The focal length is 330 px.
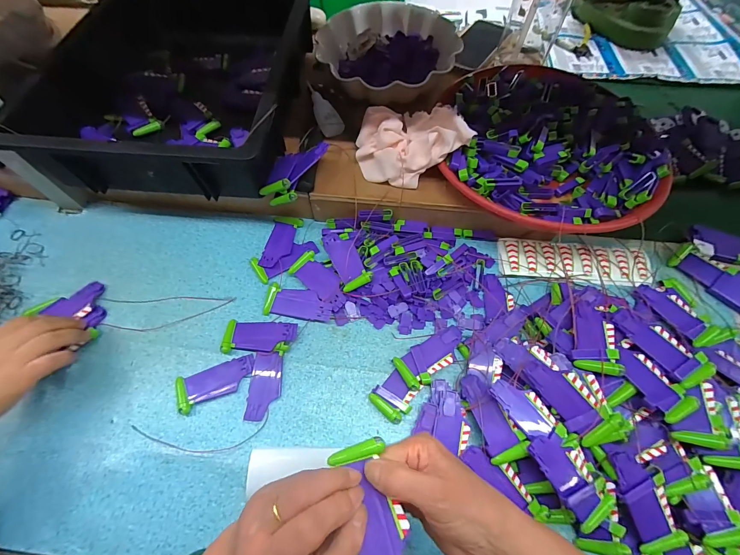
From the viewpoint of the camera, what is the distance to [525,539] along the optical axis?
0.718 feet

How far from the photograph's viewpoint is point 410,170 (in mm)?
423

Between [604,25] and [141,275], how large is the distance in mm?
1048

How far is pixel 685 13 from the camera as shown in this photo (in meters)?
0.788

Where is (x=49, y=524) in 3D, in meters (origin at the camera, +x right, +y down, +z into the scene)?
(-0.319, 0.245, 0.324)

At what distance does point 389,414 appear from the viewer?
0.363 metres

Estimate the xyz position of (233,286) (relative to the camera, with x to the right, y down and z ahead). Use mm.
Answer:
(-185, 12, 441)

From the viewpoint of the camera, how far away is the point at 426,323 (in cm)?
41.7

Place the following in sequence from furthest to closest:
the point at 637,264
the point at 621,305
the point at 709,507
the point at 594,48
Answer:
the point at 594,48 > the point at 637,264 > the point at 621,305 > the point at 709,507

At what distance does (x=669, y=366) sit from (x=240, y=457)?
46.0 centimetres

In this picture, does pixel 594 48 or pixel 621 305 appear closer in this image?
pixel 621 305

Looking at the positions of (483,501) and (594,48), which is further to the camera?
(594,48)

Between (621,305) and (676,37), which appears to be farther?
(676,37)

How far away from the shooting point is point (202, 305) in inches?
16.86

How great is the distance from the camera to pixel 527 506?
313 mm

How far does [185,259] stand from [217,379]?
0.182 m

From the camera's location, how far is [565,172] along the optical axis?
0.435 m

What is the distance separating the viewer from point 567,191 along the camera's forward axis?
16.84 inches

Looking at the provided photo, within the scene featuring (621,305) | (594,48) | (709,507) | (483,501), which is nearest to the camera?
(483,501)

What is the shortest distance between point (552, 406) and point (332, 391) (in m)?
0.235

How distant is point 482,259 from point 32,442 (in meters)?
0.577

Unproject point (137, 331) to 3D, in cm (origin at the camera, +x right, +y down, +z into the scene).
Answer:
(-29.3, 6.8, 41.0)

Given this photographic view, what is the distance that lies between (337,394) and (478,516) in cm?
19.9
